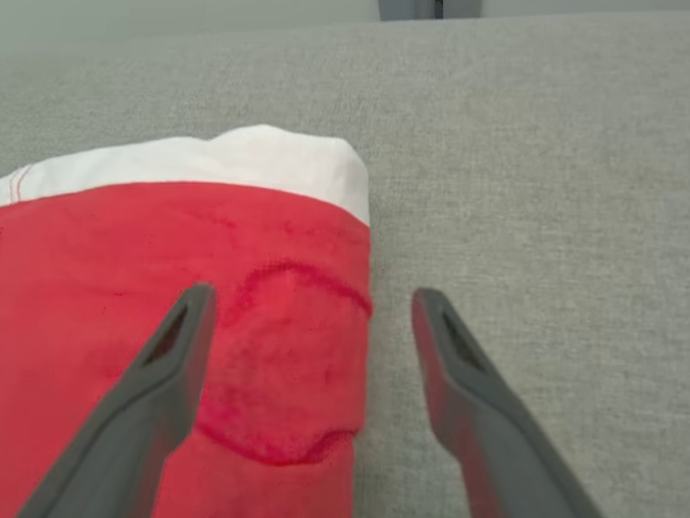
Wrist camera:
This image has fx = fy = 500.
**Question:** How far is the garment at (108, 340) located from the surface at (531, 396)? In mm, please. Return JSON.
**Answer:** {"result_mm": 131}

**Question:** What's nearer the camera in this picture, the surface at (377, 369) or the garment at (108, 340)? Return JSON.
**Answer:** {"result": "garment at (108, 340)"}

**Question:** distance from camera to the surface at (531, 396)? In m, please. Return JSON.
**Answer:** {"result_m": 0.164}

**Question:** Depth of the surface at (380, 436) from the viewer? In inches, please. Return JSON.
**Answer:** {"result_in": 6.5}

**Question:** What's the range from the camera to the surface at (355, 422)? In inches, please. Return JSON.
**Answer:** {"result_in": 5.6}

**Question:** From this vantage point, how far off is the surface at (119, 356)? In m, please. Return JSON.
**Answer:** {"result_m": 0.132}

